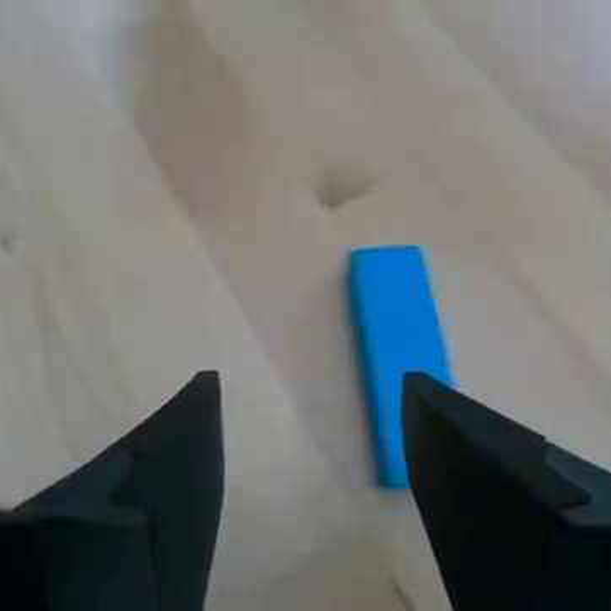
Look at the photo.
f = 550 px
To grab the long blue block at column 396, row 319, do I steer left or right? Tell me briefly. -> Right for the long blue block.
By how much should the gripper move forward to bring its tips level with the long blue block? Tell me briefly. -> Around 69 mm to go.
